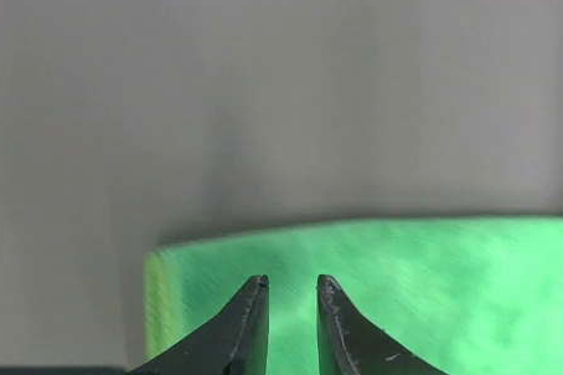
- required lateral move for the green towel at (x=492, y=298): Right
